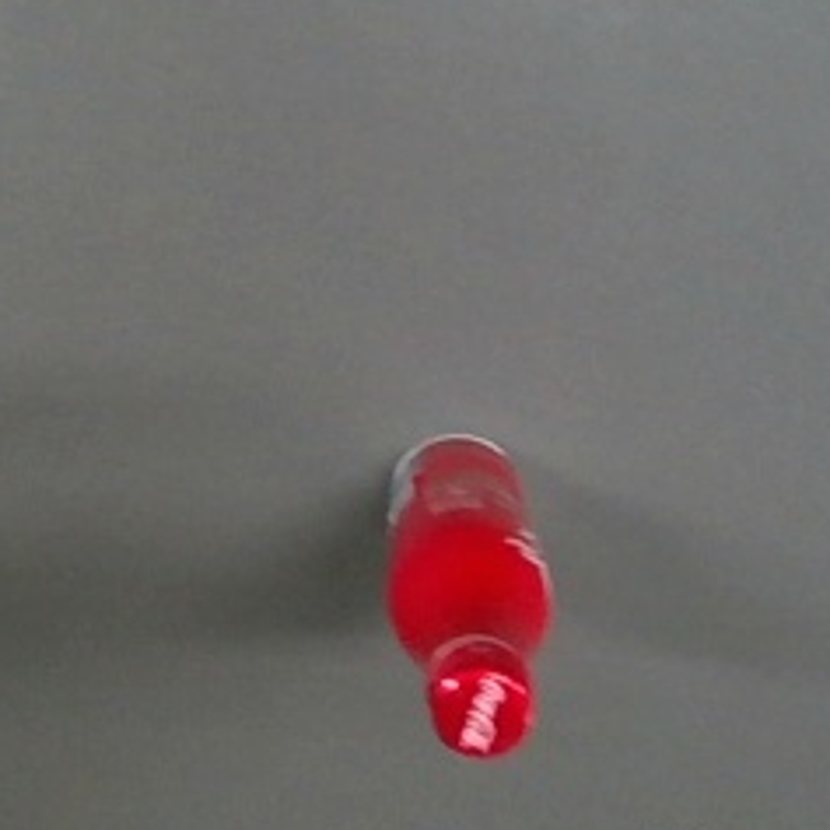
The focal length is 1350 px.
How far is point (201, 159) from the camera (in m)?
0.51
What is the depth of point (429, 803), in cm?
57.3
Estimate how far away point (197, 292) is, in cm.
52.5
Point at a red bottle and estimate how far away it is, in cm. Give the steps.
Position in the image: (474, 593)
Endpoints: (390, 595), (551, 595)
Apparent span = 551 - 390 = 161 px
Real span: about 5.0 cm
Distance from the camera = focal length * real span / apparent span = 1350 * 5.0 / 161 = 41.9 cm
